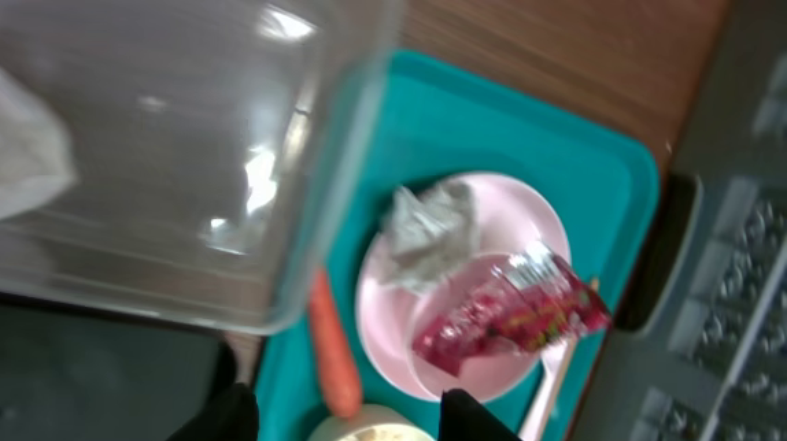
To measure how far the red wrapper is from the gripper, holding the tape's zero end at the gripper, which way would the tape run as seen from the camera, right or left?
right
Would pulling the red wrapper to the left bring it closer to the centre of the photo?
yes
